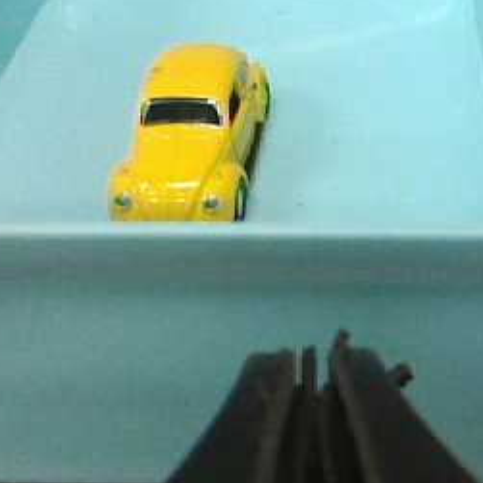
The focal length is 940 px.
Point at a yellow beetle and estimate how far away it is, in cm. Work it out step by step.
Pixel: (203, 110)
Opposite edges: (136, 124), (251, 150)
Size in pixels = sqrt((251 - 136)^2 + (150 - 124)^2) = 118 px
Real size: about 4.4 cm
Distance = focal length * real size / size in pixels = 940 * 4.4 / 118 = 35.1 cm
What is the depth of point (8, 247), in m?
0.19
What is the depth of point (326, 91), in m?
0.41
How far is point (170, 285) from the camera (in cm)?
19.8
